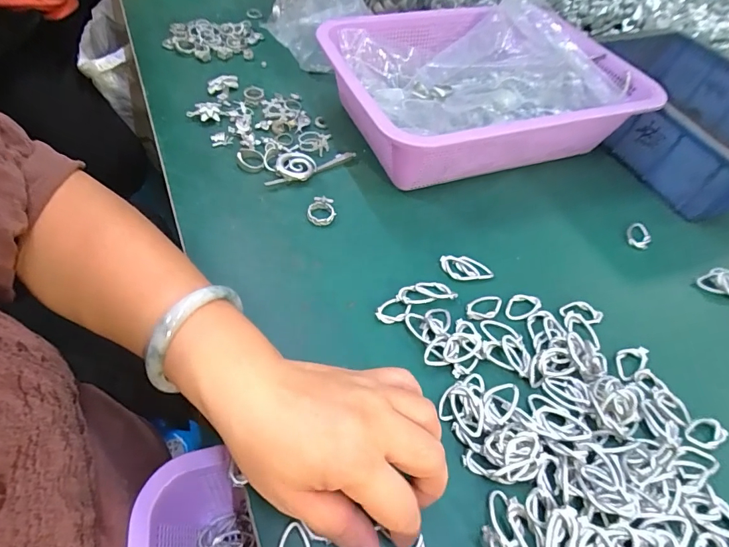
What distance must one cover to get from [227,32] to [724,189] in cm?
57.5

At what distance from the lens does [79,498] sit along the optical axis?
0.18 metres

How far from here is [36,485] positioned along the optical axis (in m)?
0.16

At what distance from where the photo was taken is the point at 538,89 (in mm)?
435

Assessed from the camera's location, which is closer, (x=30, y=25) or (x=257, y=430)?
(x=257, y=430)

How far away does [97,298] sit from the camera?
22.7cm

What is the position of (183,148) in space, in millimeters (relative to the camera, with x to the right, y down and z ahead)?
(-183, -126, 399)

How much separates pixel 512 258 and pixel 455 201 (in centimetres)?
7.7

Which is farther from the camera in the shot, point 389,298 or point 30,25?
point 30,25

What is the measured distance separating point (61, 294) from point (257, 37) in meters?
0.44

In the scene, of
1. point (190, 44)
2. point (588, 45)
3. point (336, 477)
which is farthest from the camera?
point (190, 44)

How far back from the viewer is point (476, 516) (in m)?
0.24

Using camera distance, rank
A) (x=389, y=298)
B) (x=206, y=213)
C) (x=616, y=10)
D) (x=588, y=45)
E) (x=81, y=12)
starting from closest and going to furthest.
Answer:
1. (x=389, y=298)
2. (x=206, y=213)
3. (x=588, y=45)
4. (x=616, y=10)
5. (x=81, y=12)

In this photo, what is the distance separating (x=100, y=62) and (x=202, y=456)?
74.4 cm

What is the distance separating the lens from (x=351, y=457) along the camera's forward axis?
189 mm

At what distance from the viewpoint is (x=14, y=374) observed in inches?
6.60

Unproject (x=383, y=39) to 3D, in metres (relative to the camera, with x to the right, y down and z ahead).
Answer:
(0.020, -0.255, 0.444)

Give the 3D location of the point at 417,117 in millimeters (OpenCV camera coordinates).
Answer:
(53, -158, 417)

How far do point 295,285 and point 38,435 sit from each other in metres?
0.19

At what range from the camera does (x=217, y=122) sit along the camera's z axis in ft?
1.39

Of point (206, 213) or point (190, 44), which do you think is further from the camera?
point (190, 44)

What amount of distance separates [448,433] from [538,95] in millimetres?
354

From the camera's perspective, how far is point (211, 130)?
416 millimetres
